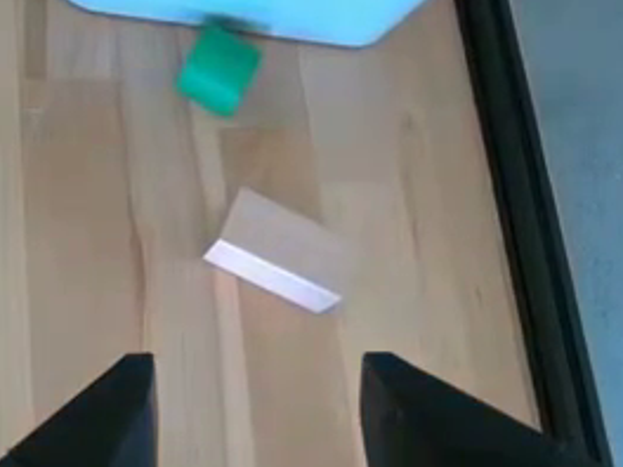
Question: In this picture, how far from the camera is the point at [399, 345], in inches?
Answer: Around 14.8 inches.

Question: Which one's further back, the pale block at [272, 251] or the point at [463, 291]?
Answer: The point at [463, 291].

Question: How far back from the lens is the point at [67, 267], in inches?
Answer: Around 12.9 inches.

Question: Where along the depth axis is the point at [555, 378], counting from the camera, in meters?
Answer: Around 0.390 meters.

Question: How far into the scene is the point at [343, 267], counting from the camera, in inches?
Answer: Around 13.6 inches.

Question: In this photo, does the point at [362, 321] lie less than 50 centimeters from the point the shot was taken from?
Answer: Yes.

